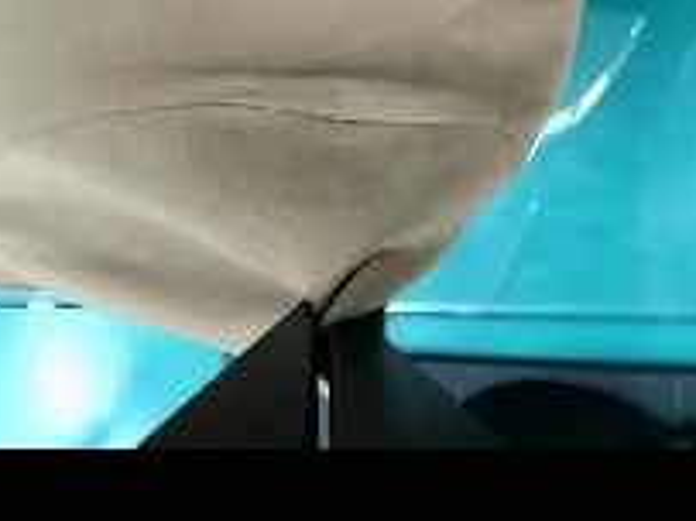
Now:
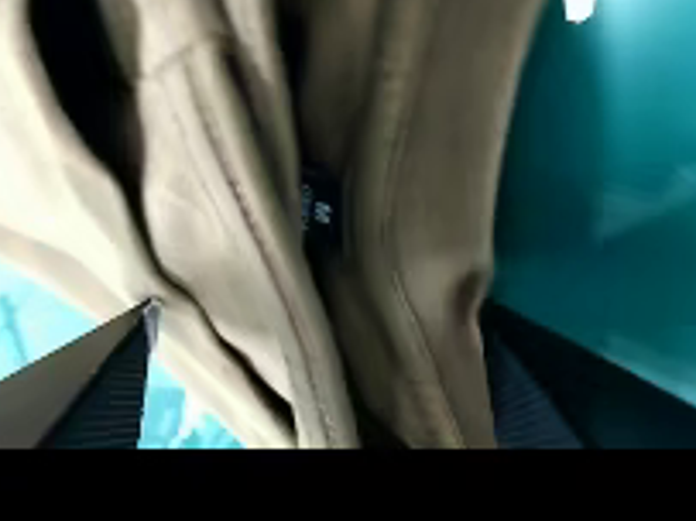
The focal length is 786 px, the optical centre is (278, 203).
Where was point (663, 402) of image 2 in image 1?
on the gripper
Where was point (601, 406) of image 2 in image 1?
on the gripper
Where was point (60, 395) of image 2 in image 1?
on the gripper
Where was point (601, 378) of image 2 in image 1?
on the gripper
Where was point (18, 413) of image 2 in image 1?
on the gripper
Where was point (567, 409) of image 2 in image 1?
on the gripper
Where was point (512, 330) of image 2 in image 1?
on the gripper
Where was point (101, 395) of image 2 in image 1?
on the gripper
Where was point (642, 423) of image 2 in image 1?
on the gripper
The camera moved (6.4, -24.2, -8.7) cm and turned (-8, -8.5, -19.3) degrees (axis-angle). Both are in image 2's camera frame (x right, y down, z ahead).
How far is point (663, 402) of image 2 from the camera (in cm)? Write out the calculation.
Same point in image 1: it moves with the camera, so can't triangulate
Depth by eye: about 11.6 cm
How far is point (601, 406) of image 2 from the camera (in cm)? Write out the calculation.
Same point in image 1: it moves with the camera, so can't triangulate
Depth by eye: about 11.7 cm
